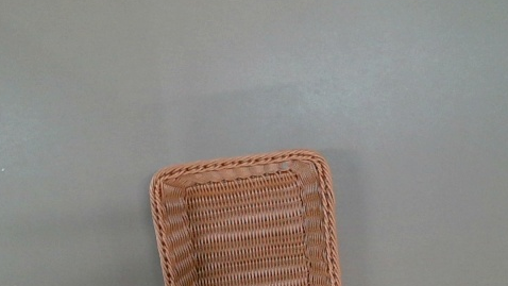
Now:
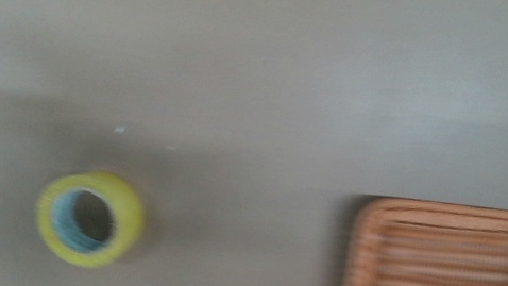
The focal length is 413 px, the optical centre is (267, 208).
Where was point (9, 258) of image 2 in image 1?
out of view
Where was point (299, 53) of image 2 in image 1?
[85, 71]
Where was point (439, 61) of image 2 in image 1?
[193, 50]
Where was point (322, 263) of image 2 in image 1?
[152, 232]
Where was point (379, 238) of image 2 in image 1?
[188, 201]
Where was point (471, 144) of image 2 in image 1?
[239, 109]
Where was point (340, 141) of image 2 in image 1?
[137, 131]
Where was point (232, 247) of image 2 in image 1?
[79, 236]
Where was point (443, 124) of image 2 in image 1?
[212, 99]
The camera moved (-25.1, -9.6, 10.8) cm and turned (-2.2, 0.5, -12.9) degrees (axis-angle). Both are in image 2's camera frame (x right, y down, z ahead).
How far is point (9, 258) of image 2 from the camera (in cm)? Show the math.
Match in image 1: out of view, so can't triangulate
Depth by eye ~ 53.7 cm
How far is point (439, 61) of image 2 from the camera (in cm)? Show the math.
Match in image 1: (193, 50)
Lens distortion: small
Without the rotation = (193, 50) rotated by (2.2, -0.5, 12.9) degrees = (228, 18)
Disparity in x = 228 - 439 = -211 px
Pixels from centre = 228 - 267 = -39 px
Depth = (focal length * move right - pixels from centre * move ahead) / disparity = (413 * (-25.1) - (-39) * 10.8) / (-211) = (-10366.3 - (-421.2)) / (-211) = -9945.1 / (-211) = 47.1 cm
